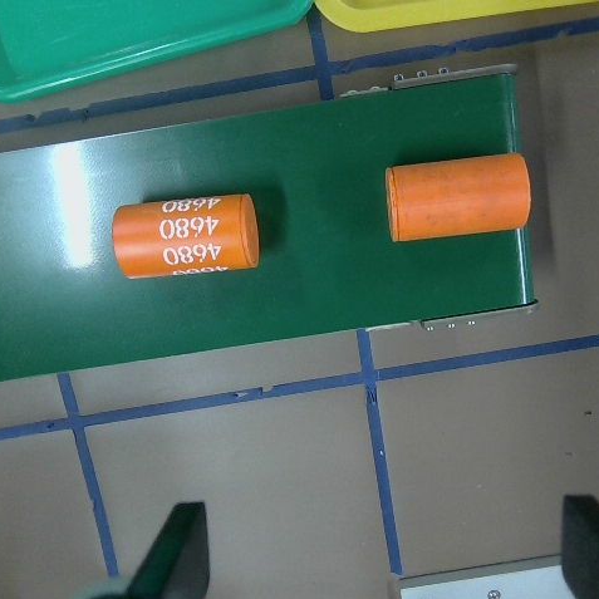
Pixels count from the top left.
Relative to the camera, the smooth orange plastic cylinder at pixel (474, 195) sits at a depth of 34.7 cm.
The width across the smooth orange plastic cylinder at pixel (474, 195) works out to 4.5 cm.
A ruler laid along the smooth orange plastic cylinder at pixel (474, 195) would read about 8.4 cm.
